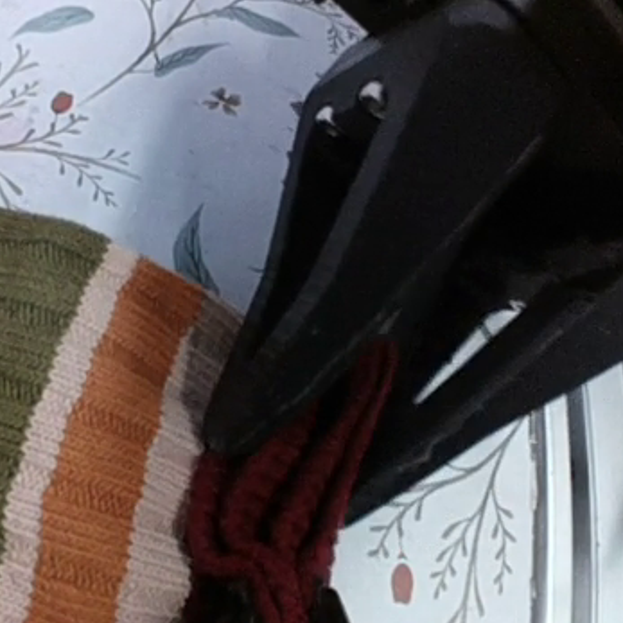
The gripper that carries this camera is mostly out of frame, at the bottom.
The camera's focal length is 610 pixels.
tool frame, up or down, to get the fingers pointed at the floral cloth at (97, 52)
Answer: Up
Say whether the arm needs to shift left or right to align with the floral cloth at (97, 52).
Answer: Left
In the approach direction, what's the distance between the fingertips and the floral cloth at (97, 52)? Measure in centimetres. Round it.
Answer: ~11 centimetres
